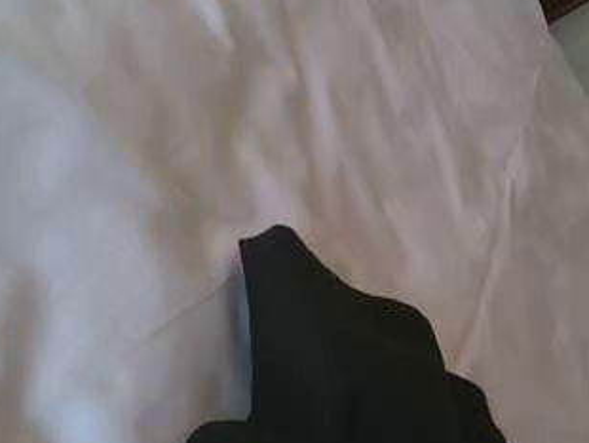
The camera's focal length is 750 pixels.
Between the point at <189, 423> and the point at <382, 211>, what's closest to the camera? The point at <189, 423>.
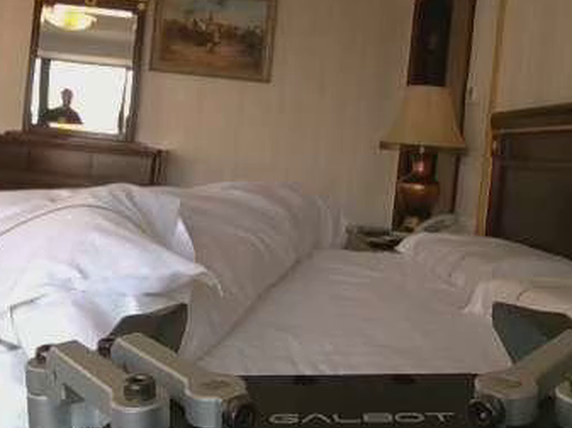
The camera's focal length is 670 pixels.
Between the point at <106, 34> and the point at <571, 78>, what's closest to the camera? The point at <571, 78>.
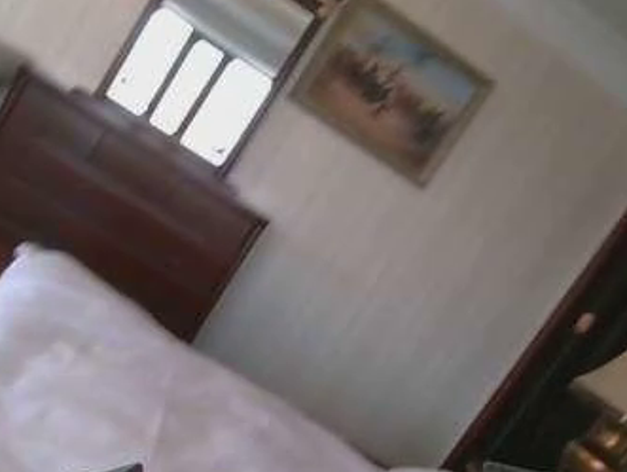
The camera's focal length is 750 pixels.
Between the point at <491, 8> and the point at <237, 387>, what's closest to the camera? The point at <237, 387>.
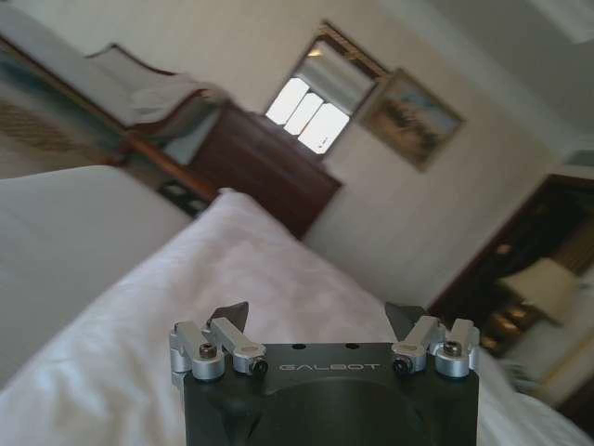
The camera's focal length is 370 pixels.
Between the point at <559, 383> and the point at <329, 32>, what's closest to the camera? The point at <559, 383>.
